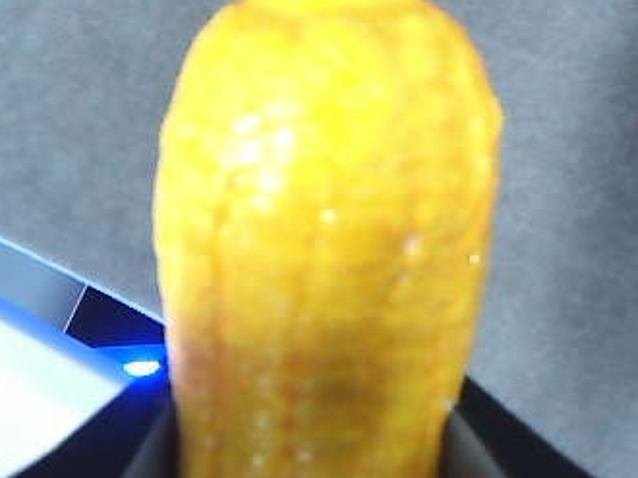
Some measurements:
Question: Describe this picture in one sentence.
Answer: A close, blurry view shows a bumpy yellow corn cob in front of a mottled grey surface, with dark shapes at the bottom edge and a bright blue glow at the lower left.

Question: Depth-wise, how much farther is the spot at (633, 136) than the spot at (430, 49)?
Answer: 7.3 in

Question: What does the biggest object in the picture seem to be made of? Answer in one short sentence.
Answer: It seems to be made of shiny plastic or a similar smooth material.

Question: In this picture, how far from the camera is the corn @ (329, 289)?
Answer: 3.7 in

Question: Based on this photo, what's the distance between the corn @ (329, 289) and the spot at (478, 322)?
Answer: 8.2 in

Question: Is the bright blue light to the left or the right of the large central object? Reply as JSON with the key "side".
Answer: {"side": "left"}

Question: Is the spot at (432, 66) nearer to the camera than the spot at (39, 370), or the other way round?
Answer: The spot at (432, 66)

